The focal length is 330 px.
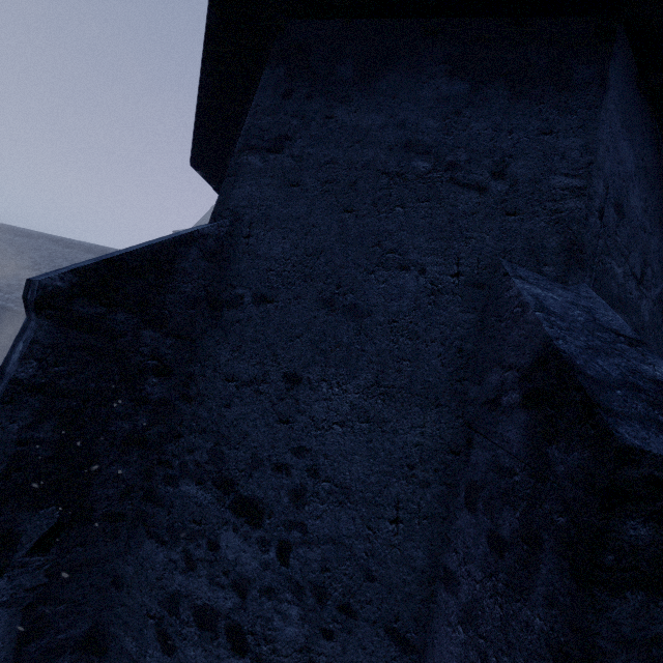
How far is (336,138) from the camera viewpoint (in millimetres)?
2957

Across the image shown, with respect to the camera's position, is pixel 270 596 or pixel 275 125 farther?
pixel 275 125

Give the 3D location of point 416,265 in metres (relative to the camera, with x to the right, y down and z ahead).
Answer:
(0.66, -0.51, 2.56)

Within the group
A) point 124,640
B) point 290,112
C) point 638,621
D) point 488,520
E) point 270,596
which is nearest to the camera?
point 638,621

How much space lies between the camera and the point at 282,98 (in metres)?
3.18

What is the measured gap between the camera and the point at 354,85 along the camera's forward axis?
3.03 meters

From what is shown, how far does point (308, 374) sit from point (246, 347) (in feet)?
1.91

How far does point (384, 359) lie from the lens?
246 cm

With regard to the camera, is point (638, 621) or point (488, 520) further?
point (488, 520)

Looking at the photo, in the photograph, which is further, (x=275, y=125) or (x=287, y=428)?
(x=275, y=125)

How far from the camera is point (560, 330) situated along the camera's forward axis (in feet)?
5.76

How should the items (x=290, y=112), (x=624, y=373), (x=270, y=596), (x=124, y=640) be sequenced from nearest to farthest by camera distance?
(x=624, y=373) < (x=270, y=596) < (x=124, y=640) < (x=290, y=112)

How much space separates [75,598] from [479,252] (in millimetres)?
3875

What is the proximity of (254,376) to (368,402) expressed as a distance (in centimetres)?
93

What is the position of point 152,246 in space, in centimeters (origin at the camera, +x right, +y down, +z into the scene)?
(-133, -63, 246)

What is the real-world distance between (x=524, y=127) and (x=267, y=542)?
145 inches

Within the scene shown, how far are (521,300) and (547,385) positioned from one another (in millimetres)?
609

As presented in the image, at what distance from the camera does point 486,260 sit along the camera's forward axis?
245 centimetres

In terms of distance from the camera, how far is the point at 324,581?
7.36 ft

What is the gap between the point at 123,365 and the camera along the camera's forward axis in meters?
2.42

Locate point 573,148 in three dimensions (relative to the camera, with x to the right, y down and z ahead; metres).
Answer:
(1.81, -1.37, 2.48)

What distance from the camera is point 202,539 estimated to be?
8.13 ft

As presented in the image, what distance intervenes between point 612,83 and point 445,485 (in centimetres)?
333
